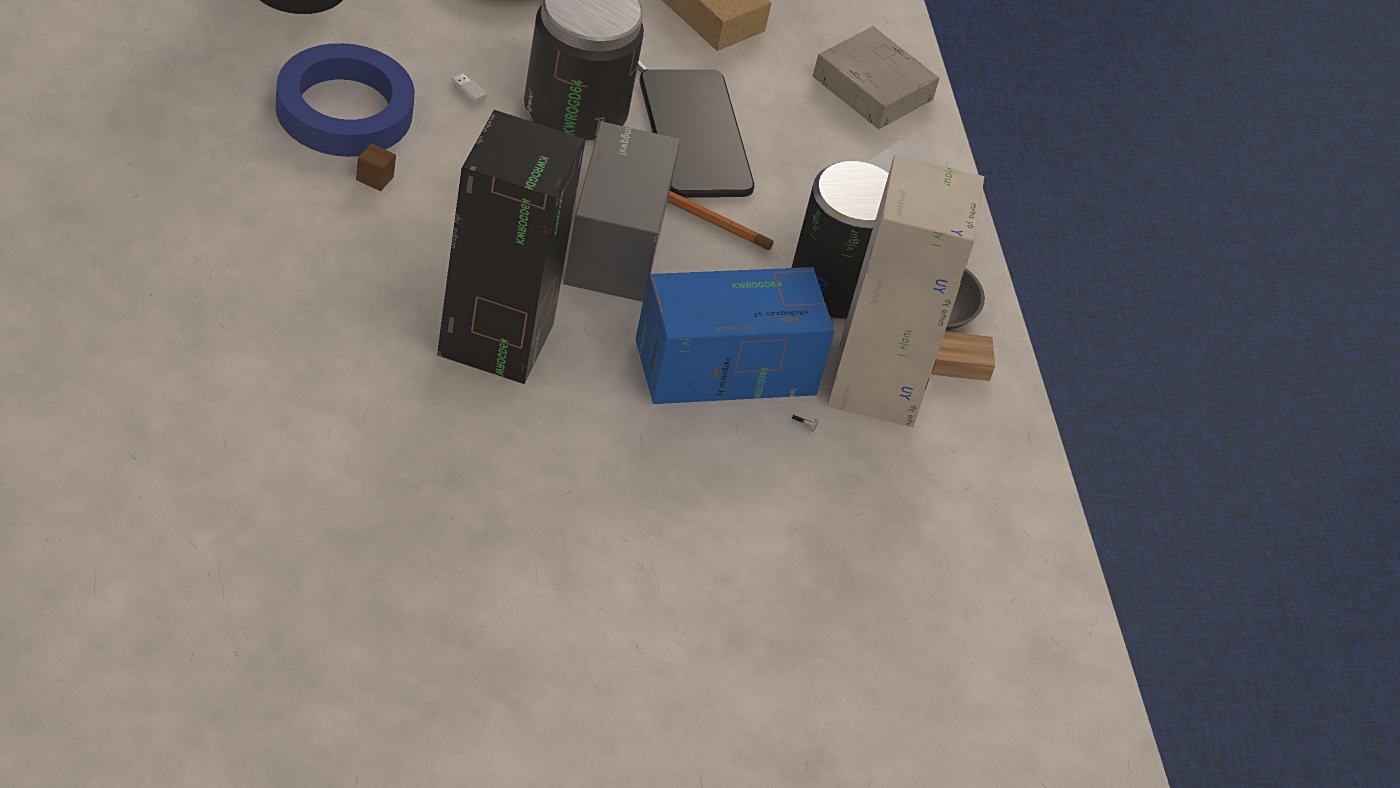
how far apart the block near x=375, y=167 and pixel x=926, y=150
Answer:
Roughly 1.6 feet
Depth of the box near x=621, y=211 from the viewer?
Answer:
Roughly 6.9 feet
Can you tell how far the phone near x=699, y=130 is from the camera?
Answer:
Roughly 7.5 feet
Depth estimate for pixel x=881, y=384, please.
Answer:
Roughly 6.8 feet
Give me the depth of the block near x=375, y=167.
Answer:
Roughly 7.1 feet
